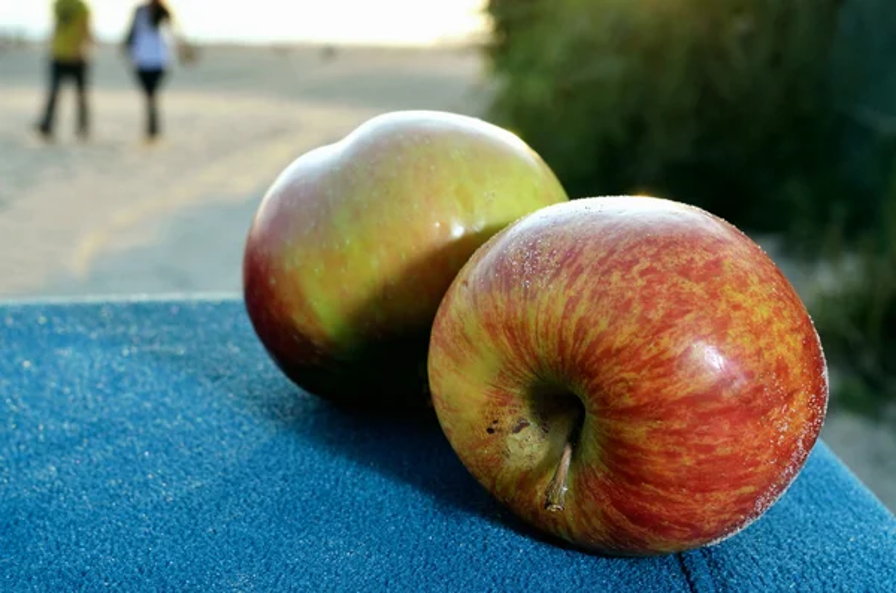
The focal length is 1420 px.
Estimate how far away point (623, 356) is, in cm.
26.1
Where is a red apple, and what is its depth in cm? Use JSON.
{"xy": [629, 375], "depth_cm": 26.1}
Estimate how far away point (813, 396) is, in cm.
26.8
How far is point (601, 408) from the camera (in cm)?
26.6
